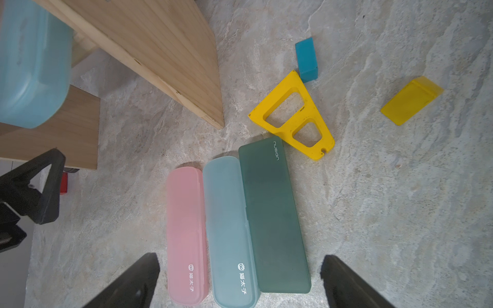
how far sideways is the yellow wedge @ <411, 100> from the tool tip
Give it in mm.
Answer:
Right: 200 mm
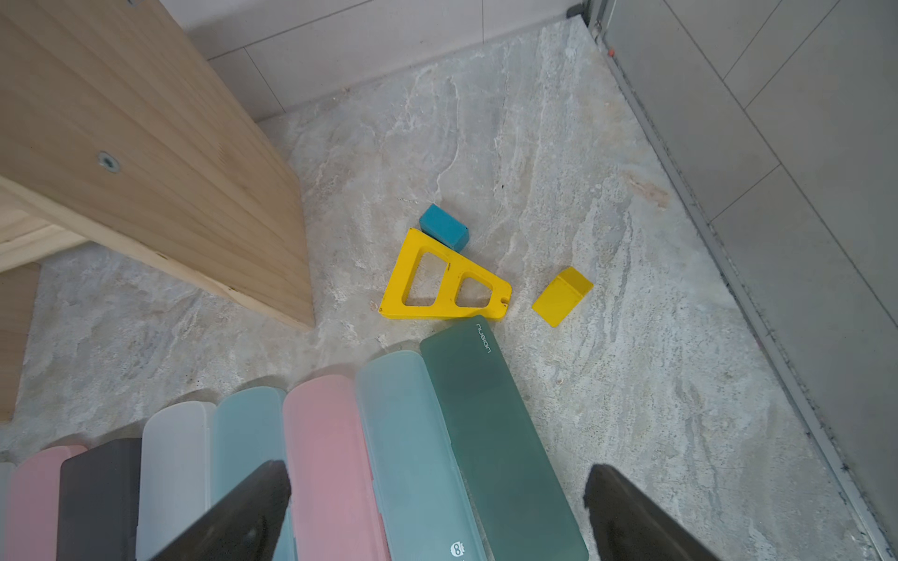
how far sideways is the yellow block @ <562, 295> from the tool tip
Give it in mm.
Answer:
Right: 118 mm
